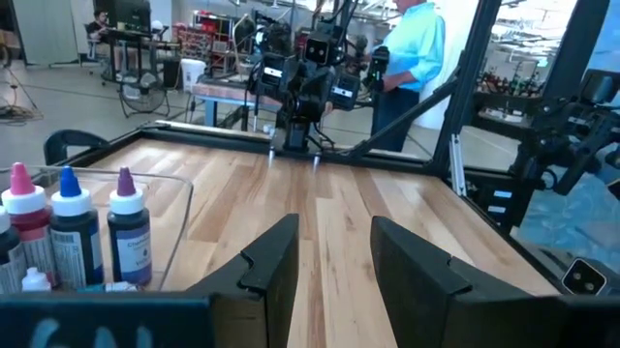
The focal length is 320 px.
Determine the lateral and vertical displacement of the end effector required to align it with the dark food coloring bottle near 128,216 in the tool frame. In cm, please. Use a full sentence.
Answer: The alignment correction needed for the dark food coloring bottle near 128,216 in the end effector's frame is 18 cm to the left and 7 cm down.
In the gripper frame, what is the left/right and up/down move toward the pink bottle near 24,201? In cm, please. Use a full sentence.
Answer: The alignment correction needed for the pink bottle near 24,201 in the tool frame is 24 cm to the left and 5 cm down.
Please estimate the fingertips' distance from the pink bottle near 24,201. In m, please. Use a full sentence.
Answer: From the end effector fingertips to the pink bottle near 24,201 it is 0.28 m.
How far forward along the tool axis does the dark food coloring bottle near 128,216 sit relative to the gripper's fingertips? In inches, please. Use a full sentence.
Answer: Measured along the approach axis, the fingertips are short of the dark food coloring bottle near 128,216 by 6 in.
